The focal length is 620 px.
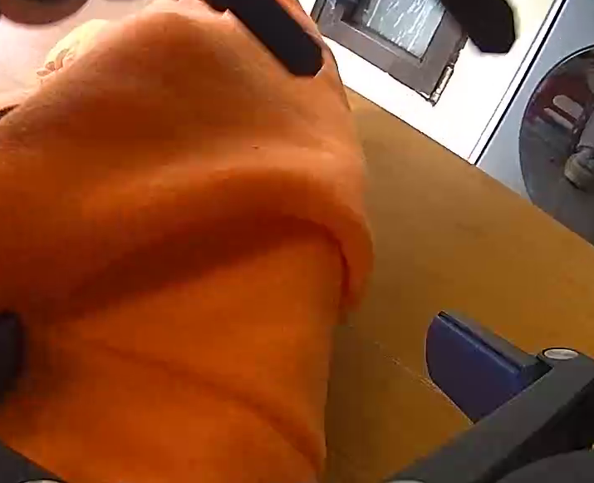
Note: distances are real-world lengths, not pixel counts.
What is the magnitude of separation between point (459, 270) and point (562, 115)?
4.026 feet

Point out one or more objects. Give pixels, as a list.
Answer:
- orange garment [133, 189]

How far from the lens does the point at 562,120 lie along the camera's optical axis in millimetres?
1426

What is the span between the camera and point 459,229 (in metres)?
0.417

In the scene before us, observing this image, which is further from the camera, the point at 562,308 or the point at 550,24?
the point at 550,24

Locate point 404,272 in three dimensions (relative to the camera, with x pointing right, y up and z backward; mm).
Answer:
(60, -18, -346)

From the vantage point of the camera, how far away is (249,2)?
0.743ft

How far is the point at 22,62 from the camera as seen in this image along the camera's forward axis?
355mm

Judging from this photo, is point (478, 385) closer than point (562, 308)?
Yes

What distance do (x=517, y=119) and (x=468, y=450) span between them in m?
1.544

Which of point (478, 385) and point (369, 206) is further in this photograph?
point (369, 206)

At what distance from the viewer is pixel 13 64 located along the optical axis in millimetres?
351

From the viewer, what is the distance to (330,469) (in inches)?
8.84

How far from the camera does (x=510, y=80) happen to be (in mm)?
1507

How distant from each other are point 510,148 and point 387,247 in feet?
4.210

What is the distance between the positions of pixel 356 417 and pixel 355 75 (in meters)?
1.604

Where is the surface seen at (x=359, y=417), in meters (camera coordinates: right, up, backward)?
(0.027, -0.073, -0.251)

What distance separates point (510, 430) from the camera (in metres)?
0.076
